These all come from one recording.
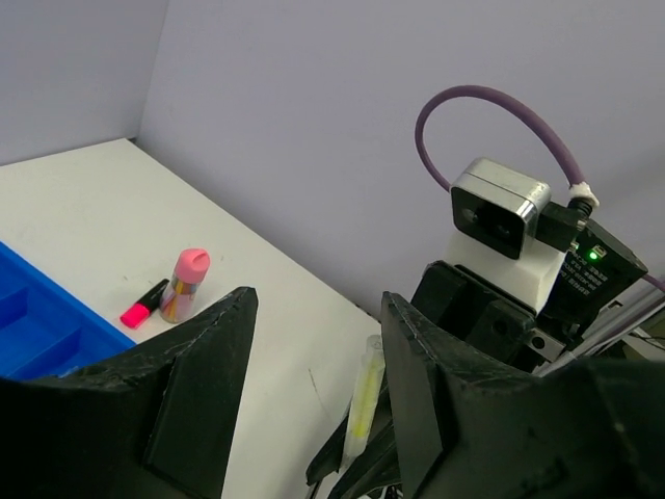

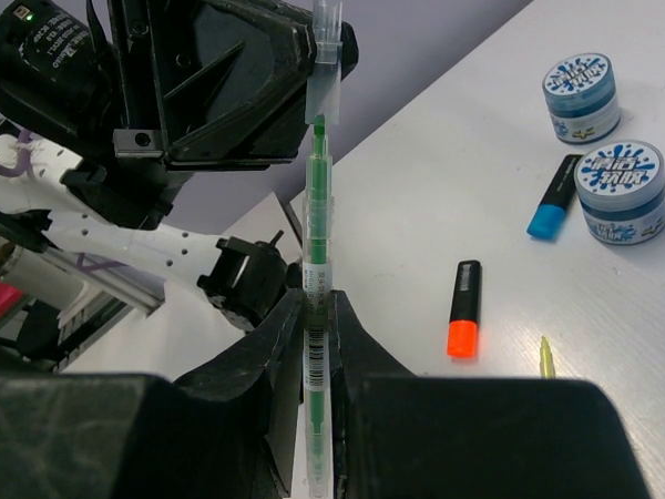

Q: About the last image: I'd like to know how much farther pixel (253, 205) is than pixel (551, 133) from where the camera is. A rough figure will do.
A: Taking pixel (551, 133) as the reference, pixel (253, 205) is farther away by 27 centimeters.
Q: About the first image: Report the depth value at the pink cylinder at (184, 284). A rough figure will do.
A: From where the picture was taken, the pink cylinder at (184, 284) is about 56 centimeters away.
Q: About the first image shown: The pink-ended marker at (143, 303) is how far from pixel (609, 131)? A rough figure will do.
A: The distance of pixel (609, 131) from the pink-ended marker at (143, 303) is about 73 centimeters.
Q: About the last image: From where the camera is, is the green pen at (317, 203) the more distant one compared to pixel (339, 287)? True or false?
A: false
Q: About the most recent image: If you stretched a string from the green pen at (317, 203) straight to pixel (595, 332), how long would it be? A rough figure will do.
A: A string stretched from the green pen at (317, 203) to pixel (595, 332) would measure 33 centimeters.
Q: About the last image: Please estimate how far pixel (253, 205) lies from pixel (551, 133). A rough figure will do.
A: As the crow flies, pixel (253, 205) to pixel (551, 133) is 49 centimeters.
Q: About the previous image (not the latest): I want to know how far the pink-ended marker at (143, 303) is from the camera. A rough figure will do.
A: The z-distance from the camera to the pink-ended marker at (143, 303) is 59 centimeters.
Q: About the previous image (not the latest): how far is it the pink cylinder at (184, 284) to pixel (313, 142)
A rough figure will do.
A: Pixel (313, 142) lies at a distance from the pink cylinder at (184, 284) of about 37 centimeters.
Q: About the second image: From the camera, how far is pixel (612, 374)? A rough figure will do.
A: The camera sees pixel (612, 374) at a depth of 34 centimeters.
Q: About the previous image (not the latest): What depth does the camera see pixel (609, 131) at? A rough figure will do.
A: Looking through the camera, pixel (609, 131) is about 59 centimeters away.
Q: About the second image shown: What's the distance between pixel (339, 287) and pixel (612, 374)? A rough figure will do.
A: The Euclidean distance from pixel (339, 287) to pixel (612, 374) measures 31 centimeters.
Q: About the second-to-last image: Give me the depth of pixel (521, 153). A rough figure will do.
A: Seen from the camera, pixel (521, 153) lies at a depth of 65 centimeters.
